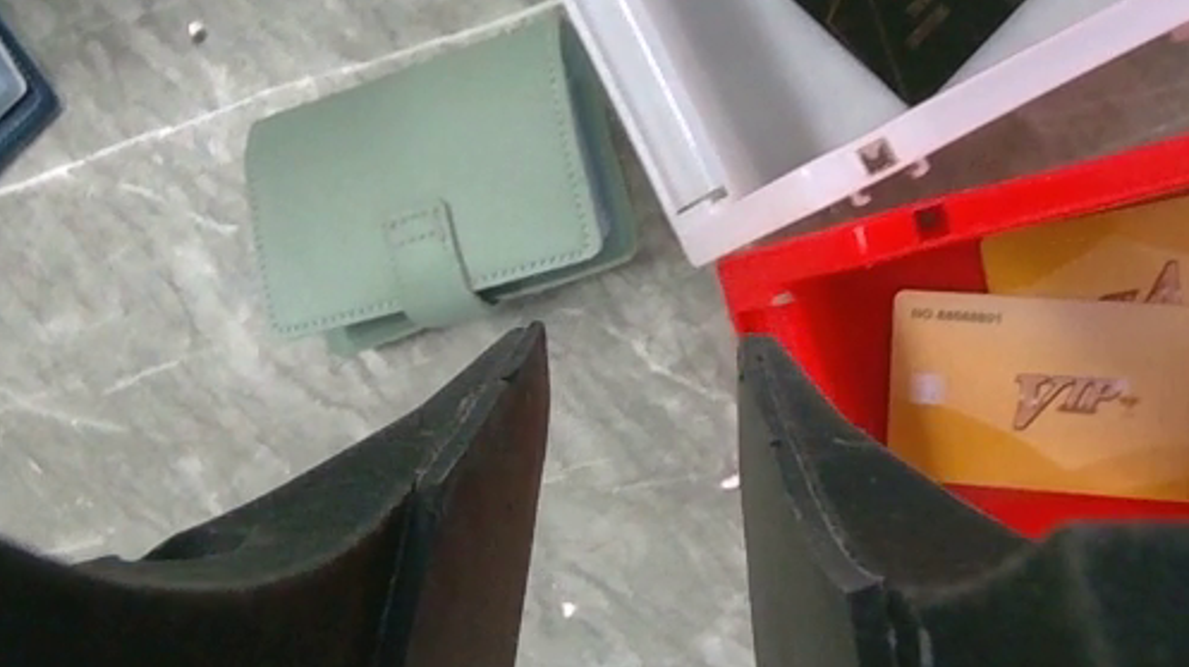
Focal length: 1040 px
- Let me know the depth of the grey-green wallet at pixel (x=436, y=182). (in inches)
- 11.7 inches.
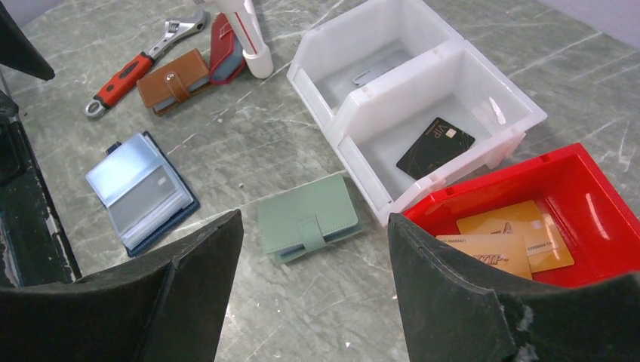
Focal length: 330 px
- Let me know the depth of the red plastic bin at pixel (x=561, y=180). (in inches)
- 12.3 inches.
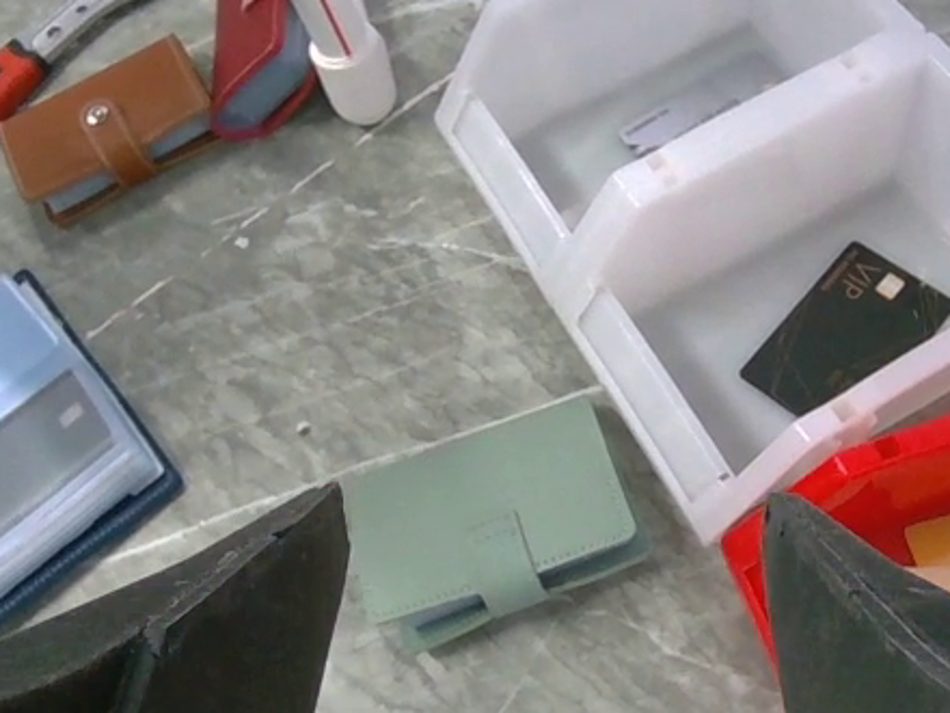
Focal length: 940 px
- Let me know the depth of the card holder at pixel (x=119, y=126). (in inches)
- 18.5 inches.
